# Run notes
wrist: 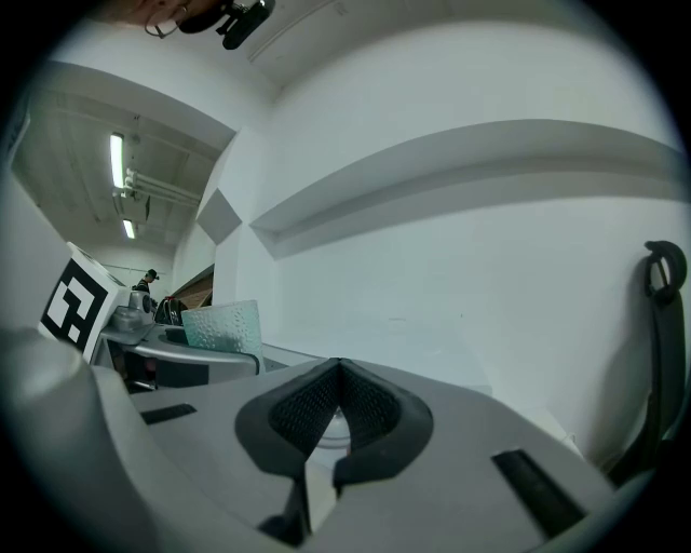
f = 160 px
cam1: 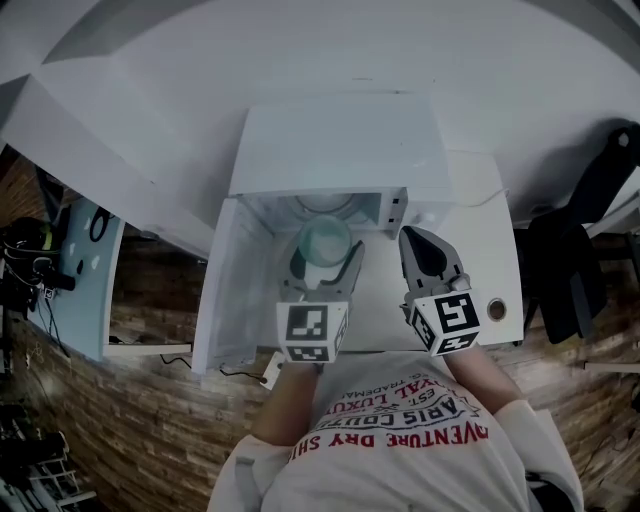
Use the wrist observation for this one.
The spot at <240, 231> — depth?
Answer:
Approximately 67.2 cm.
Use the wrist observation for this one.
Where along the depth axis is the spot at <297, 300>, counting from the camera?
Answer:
Approximately 66.9 cm.
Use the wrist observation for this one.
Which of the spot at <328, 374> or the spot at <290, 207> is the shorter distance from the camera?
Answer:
The spot at <328, 374>.
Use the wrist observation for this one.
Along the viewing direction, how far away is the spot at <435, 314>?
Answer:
Approximately 40.2 cm.
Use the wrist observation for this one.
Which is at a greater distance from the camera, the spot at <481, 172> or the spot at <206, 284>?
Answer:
The spot at <206, 284>.
